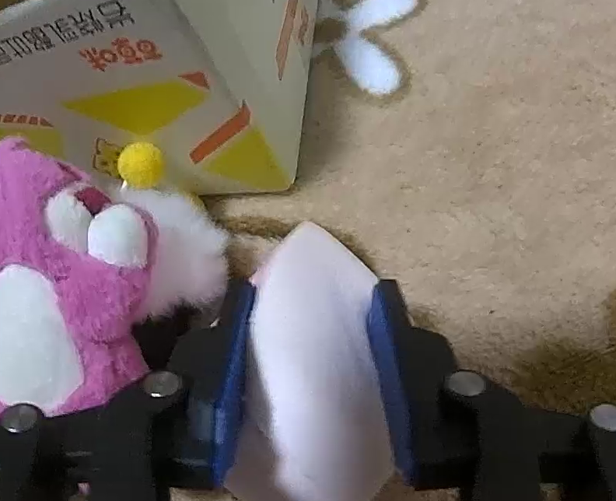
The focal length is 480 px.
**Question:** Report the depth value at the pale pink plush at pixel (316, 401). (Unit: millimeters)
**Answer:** 94 mm

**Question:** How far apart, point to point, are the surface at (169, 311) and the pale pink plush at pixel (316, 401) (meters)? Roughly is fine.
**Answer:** 0.08 m

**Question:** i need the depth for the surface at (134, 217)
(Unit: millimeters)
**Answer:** 132 mm

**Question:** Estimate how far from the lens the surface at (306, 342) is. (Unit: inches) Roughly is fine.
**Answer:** 4 in

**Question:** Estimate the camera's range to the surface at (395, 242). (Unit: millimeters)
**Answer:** 170 mm

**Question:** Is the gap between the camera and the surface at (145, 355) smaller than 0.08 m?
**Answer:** No

